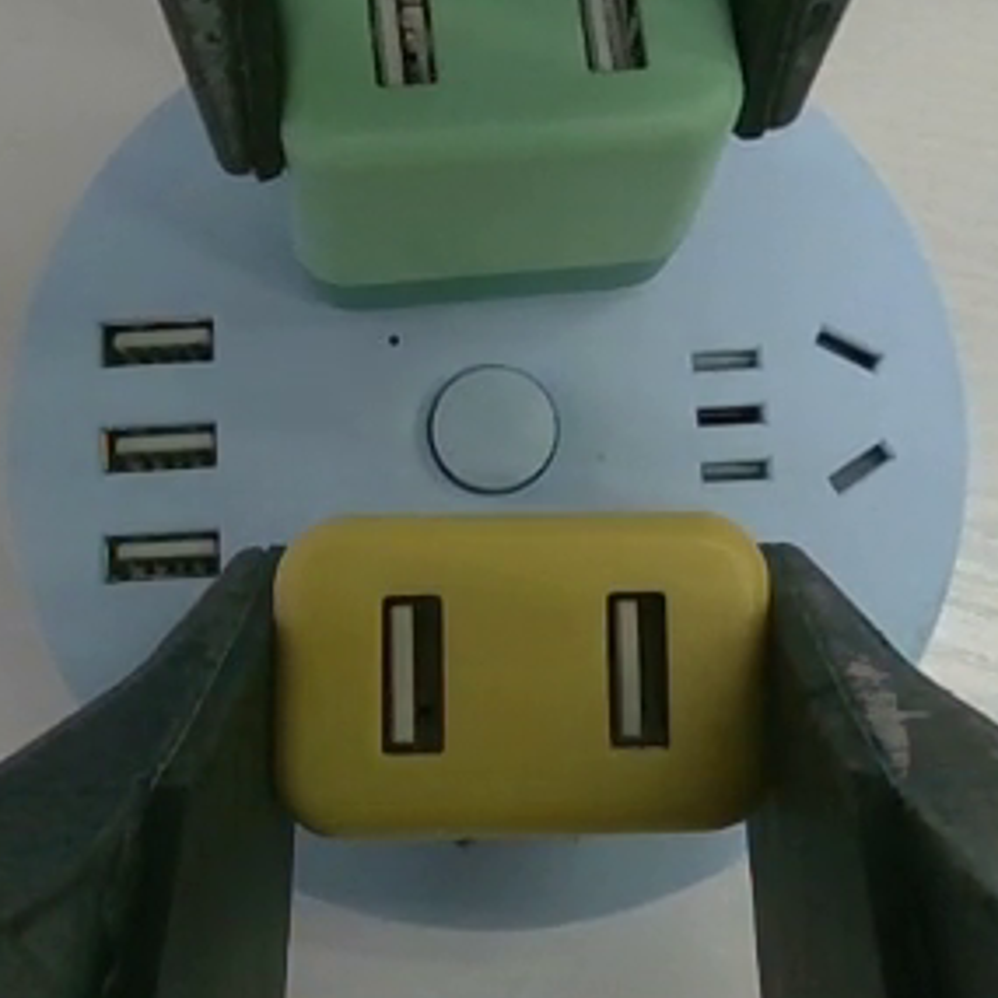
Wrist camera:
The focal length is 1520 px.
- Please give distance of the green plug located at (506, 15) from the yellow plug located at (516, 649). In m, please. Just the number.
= 0.053
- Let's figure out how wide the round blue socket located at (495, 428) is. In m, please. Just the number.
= 0.014
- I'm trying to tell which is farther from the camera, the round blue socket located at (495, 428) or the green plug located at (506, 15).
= round blue socket
